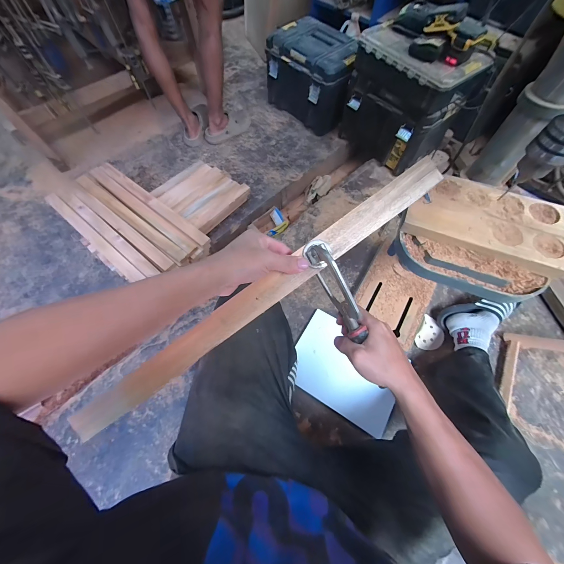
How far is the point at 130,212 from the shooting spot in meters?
0.943

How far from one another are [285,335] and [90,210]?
981 mm

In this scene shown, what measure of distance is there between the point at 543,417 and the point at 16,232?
214.0cm

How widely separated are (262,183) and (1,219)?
125.2cm

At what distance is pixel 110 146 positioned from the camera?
4.280 feet

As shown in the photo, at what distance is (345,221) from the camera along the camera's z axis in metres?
0.323

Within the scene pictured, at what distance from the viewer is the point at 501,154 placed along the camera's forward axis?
489 millimetres

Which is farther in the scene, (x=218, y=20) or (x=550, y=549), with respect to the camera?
(x=218, y=20)

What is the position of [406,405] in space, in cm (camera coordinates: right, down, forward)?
(16.1, 16.0, 31.3)

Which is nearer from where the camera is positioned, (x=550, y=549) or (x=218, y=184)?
(x=550, y=549)

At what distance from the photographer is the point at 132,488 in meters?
0.689

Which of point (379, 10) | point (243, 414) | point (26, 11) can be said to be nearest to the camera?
point (243, 414)

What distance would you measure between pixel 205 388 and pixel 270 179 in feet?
3.489

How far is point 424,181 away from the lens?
12.87 inches

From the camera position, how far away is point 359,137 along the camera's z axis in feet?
4.209

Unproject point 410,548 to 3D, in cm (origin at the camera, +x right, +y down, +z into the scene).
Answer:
(21.1, 43.7, 39.5)

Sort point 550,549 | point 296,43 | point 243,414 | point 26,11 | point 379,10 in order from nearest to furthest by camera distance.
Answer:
1. point 243,414
2. point 550,549
3. point 26,11
4. point 296,43
5. point 379,10

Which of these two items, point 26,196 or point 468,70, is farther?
point 26,196

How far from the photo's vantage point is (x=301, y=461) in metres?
0.409

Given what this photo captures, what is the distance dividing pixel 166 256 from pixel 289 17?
5.939ft

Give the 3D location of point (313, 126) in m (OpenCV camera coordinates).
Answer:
(0.178, -0.865, 1.348)

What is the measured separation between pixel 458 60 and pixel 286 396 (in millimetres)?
1254

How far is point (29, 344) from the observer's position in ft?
0.645
